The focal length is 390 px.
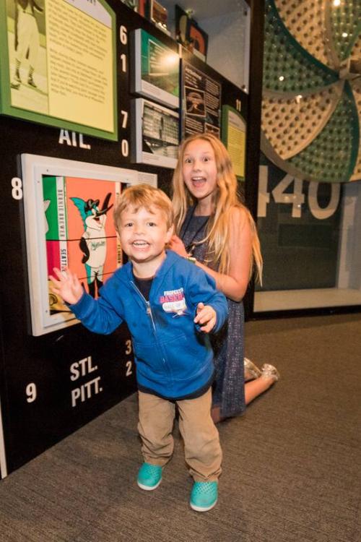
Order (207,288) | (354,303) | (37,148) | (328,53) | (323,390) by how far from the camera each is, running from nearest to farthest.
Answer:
(207,288) < (37,148) < (323,390) < (328,53) < (354,303)

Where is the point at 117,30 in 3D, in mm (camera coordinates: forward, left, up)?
(1695, 277, 1052)

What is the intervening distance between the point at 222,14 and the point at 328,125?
4.16 ft

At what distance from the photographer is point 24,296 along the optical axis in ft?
4.57

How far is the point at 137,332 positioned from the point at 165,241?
11.9 inches

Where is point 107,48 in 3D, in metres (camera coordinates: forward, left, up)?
(1.62, 0.31, 0.93)

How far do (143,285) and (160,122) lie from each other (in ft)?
3.78

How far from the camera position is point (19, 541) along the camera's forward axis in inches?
44.3

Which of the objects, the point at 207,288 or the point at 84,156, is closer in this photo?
the point at 207,288

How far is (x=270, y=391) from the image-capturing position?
209 cm

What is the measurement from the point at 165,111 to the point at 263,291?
2.20m

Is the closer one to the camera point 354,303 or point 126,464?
point 126,464

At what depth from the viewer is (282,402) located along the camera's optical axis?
197 centimetres

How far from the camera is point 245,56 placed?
2.97 metres

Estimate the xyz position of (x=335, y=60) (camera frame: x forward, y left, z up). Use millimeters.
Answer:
(3225, -1291, 1755)

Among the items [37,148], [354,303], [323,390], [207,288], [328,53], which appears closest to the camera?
[207,288]

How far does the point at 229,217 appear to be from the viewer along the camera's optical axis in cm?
159

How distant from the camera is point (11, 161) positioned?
1.31m

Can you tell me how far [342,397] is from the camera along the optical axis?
201 cm

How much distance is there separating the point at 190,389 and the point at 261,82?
106 inches

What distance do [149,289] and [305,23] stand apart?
117 inches

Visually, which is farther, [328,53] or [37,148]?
[328,53]

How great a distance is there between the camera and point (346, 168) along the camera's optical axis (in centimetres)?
349
